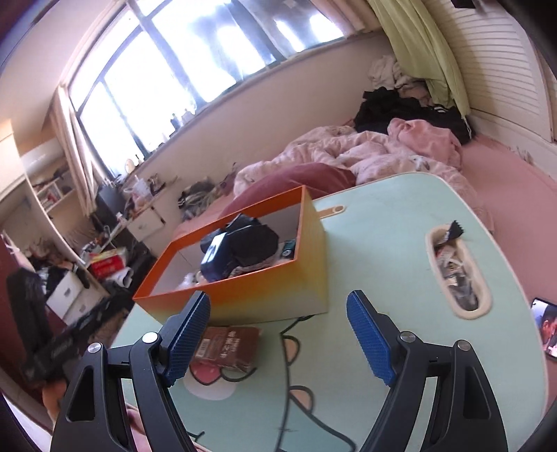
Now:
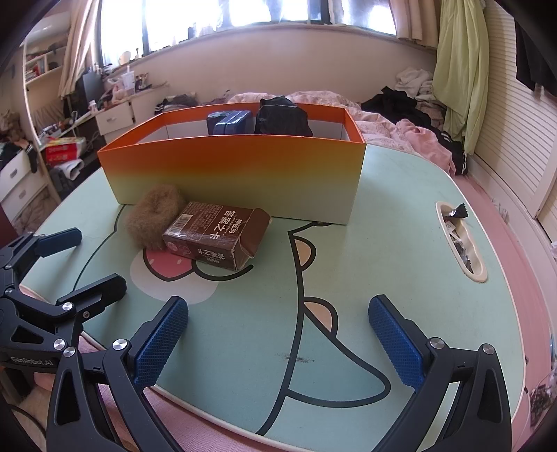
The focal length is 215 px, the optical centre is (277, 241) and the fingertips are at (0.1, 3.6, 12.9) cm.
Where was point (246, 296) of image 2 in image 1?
[253, 390]
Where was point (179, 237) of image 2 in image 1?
[203, 358]
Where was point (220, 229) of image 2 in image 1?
[226, 349]
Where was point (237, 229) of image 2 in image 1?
[236, 347]
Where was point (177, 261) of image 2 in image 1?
[211, 371]
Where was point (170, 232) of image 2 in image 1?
[198, 355]
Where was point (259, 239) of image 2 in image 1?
[253, 351]
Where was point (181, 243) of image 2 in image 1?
[207, 361]
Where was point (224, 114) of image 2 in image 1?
[210, 239]
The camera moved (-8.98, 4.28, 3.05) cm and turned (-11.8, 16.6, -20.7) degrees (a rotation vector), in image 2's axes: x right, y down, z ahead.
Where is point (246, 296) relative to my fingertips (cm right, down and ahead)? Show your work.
In image 1: (253, 390)
Lens distortion: too large to triangulate
Depth by eye ~ 13.4 cm
Right of the camera = (x - centre x) * depth / focal length = (246 - 277) * 13.4 / 215 = -1.9 cm
Down from the camera = (y - centre y) * depth / focal length = (296 - 241) * 13.4 / 215 = 3.4 cm
Offset = (right, down, depth) - fingertips = (-1.9, 3.4, 13.4) - (0.1, 3.6, 12.9) = (-2.0, -0.2, 0.5) cm
Is that point where the fingertips would close? maybe
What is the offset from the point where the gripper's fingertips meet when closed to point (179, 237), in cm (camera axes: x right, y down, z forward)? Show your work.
In image 1: (203, 358)
Lens distortion: too large to triangulate
Depth by eye ~ 14.1 cm
Right of the camera ~ -7.0 cm
Down from the camera ~ -0.3 cm
Offset = (right, down, depth) - fingertips = (-7.0, -0.3, 14.1) - (0.1, 3.6, 12.9) = (-7.1, -3.9, 1.2) cm
Is that point where the fingertips would close? no
